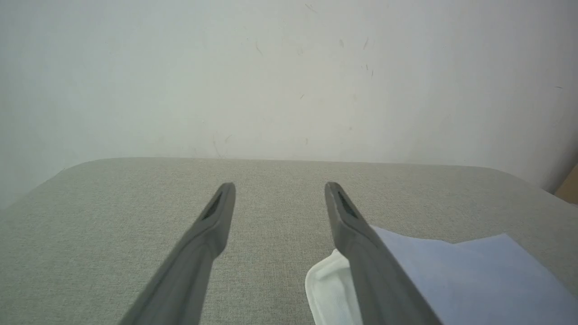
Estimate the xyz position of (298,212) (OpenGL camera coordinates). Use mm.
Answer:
(17, -82, -320)

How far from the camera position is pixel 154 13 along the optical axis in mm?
471

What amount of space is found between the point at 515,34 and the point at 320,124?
0.583 meters

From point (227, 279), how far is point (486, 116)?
0.864m

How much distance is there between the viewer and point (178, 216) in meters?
0.300

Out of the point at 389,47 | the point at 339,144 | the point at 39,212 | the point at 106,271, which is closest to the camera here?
the point at 106,271

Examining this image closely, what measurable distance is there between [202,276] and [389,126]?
0.694 m

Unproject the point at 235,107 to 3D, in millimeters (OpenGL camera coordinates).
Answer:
(-135, 127, -591)

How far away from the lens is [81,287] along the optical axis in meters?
0.209

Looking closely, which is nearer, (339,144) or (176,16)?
(176,16)

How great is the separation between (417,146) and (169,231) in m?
0.721

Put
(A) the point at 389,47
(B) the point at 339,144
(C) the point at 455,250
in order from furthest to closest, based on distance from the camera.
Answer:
(B) the point at 339,144
(A) the point at 389,47
(C) the point at 455,250

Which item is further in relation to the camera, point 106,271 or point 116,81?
point 116,81

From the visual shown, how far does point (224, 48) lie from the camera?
20.48 inches

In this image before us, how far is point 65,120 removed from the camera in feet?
1.835

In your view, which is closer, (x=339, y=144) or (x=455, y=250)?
(x=455, y=250)

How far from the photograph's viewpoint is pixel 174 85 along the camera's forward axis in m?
0.548

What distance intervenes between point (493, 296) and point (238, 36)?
0.607 meters

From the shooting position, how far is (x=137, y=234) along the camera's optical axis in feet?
0.882

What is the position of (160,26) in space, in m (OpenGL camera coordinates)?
(-0.280, 0.285, -0.484)

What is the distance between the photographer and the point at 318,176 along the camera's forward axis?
1.388 feet

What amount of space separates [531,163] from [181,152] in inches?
48.75

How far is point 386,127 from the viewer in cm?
66.5
